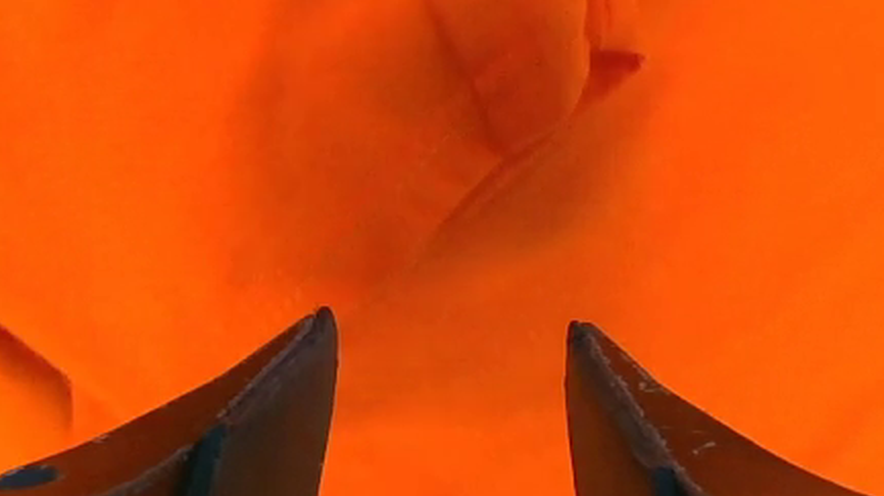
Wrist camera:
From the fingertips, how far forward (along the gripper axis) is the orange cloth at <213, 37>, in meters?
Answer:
0.051 meters
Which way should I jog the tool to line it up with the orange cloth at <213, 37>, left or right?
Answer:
left
